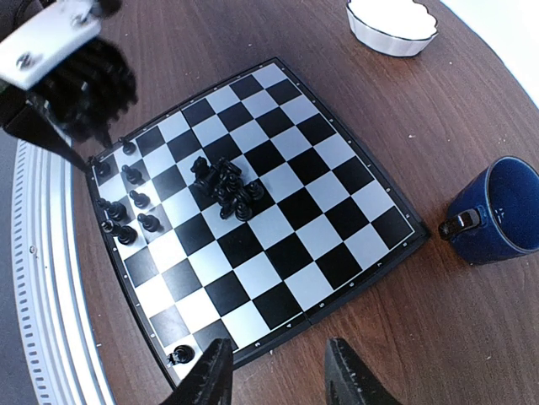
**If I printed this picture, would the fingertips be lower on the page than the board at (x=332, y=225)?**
Yes.

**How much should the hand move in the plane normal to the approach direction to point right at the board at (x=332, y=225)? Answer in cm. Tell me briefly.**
Go 5.1 centimeters right and 3.6 centimeters down.

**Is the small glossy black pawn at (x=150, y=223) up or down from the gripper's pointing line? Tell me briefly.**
The gripper should go down.

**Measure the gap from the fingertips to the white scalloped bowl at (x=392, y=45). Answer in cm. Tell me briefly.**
It's 38.5 centimeters.

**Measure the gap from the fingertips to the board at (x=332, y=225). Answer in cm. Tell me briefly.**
It's 17.4 centimeters.

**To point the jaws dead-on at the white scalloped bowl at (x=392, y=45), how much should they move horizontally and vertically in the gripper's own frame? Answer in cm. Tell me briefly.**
Move 15.7 centimeters right and 14.7 centimeters up.

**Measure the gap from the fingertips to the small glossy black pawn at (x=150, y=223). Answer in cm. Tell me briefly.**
It's 20.6 centimeters.

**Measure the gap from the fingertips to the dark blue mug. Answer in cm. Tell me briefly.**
It's 19.6 centimeters.

